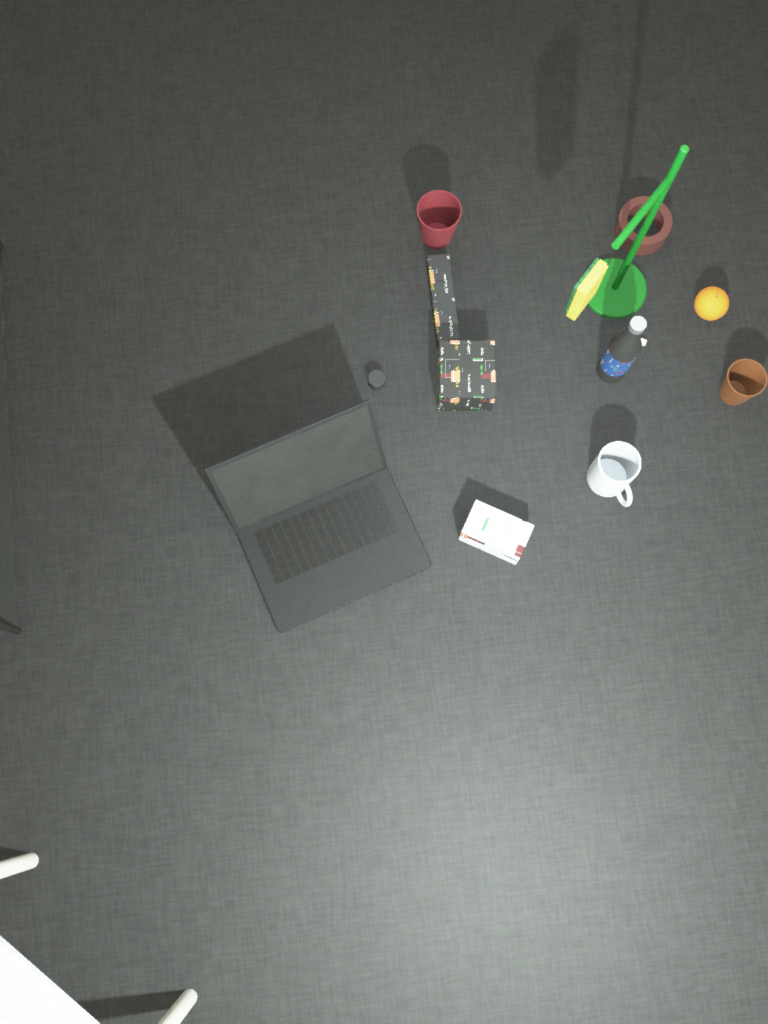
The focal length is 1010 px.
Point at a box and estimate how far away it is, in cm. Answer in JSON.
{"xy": [442, 298], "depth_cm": 207.8}
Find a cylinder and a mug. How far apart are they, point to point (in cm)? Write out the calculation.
Cylinder: at (376, 379), depth: about 204.8 cm
Mug: at (617, 468), depth: about 203.0 cm
Offset in the image plane: about 51.8 cm
Depth offset = 204.8 - 203.0 = 1.8 cm
Straight-line distance = sqrt(offset in the image plane^2 + depth offset^2) = sqrt(51.8^2 + 1.8^2) = 51.8 cm
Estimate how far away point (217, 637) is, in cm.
195.1
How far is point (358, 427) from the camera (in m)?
1.901
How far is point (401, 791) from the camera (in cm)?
188.6
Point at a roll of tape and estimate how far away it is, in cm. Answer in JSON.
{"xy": [649, 241], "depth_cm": 209.9}
